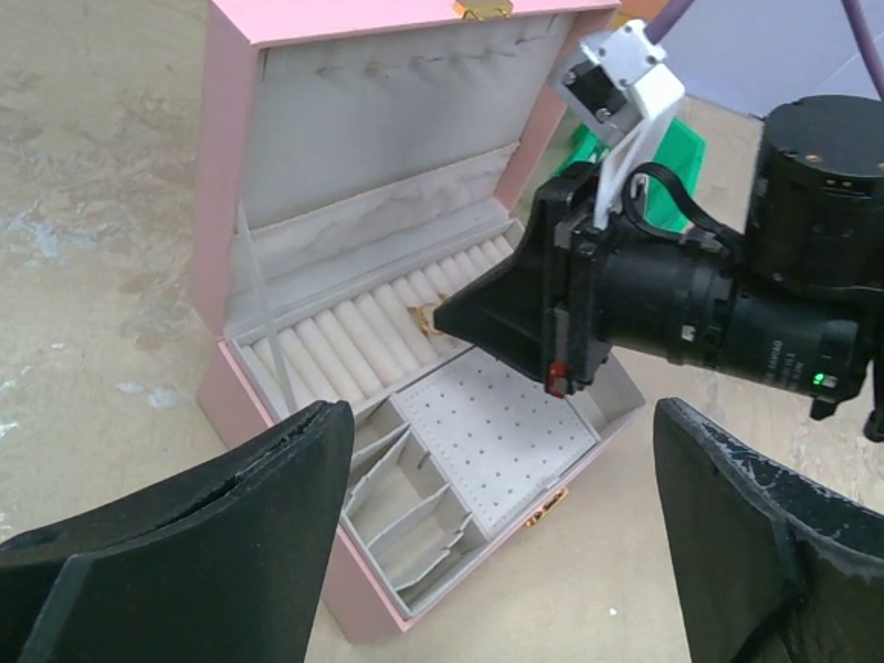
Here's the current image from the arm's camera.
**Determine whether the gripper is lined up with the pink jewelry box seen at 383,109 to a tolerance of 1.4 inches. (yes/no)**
No

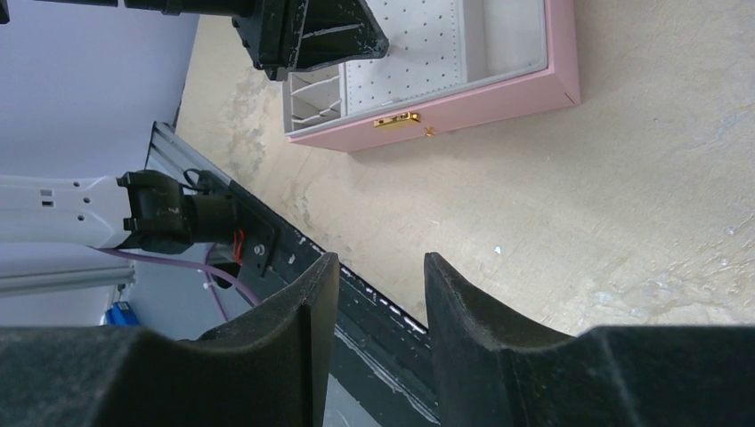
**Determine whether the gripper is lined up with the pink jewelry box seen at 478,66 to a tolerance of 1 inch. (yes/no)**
No

